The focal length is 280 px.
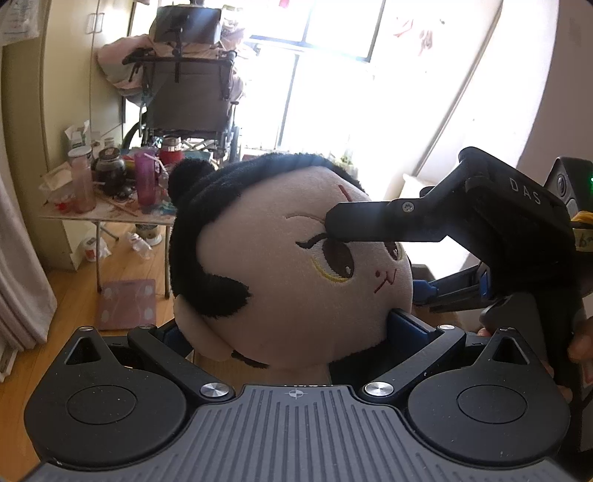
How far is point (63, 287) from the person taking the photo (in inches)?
34.50

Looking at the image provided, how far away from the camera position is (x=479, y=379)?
60 mm

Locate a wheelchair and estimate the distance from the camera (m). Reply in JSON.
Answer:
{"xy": [189, 92], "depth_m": 0.953}

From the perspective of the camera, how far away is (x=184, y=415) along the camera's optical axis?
5.3 cm

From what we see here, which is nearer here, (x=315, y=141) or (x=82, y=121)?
(x=82, y=121)

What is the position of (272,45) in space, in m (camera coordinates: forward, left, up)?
(1.409, 0.161, 1.345)

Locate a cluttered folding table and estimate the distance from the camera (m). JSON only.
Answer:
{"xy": [108, 207], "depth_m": 0.669}

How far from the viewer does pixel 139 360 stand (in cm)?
8.5

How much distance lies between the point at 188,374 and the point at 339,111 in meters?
2.080

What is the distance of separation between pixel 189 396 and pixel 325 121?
2074mm

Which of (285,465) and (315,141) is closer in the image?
(285,465)

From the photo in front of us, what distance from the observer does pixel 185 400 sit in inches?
2.29

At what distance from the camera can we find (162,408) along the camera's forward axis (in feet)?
0.174

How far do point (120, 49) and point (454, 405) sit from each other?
127.6cm

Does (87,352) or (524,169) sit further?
(524,169)

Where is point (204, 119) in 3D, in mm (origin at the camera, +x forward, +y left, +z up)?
(1086, 413, 611)

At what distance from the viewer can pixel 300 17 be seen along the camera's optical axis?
1.326m

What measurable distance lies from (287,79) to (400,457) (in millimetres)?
2013

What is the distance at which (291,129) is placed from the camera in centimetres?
186.8
